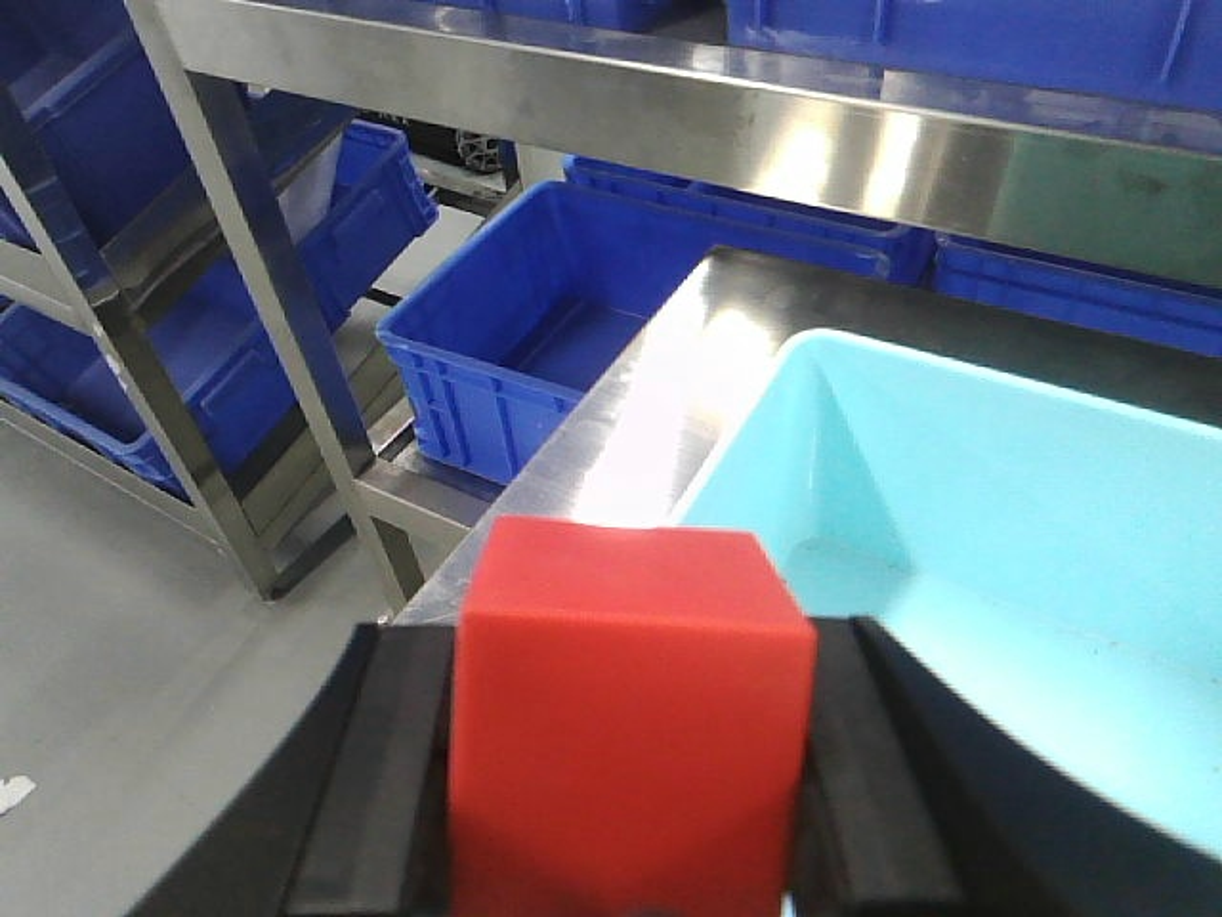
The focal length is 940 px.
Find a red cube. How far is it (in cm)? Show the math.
Pixel: (631, 717)
Opposite edges: (452, 713), (806, 736)
Size in pixels = √((806 - 452)² + (736 - 713)²) = 355 px
Real size ≈ 3.4 cm
Depth = focal length · real size / size in pixels = 940 · 3.4 / 355 = 9.0 cm
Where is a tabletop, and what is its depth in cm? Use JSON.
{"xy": [659, 423], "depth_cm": 43.9}
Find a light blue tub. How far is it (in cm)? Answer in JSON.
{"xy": [993, 518], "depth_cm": 33.1}
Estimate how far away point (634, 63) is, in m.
0.47
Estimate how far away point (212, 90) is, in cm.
69.9
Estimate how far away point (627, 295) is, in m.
1.10
